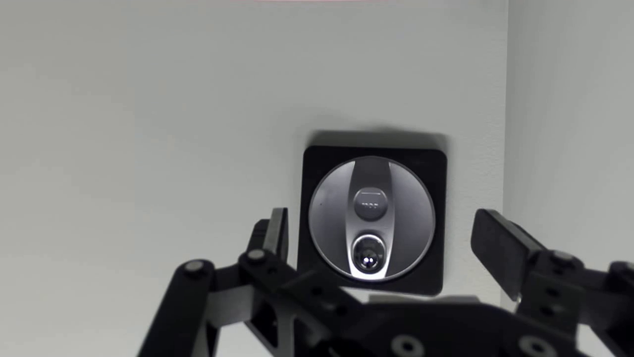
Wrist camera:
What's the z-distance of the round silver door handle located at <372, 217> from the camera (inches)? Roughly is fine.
Around 8in.
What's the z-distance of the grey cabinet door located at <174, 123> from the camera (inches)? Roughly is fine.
Around 10in.
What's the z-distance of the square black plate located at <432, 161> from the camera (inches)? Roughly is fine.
Around 8in.
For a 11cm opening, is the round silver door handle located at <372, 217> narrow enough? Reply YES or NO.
YES
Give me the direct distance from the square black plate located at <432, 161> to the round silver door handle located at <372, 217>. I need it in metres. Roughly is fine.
Roughly 0.05m.
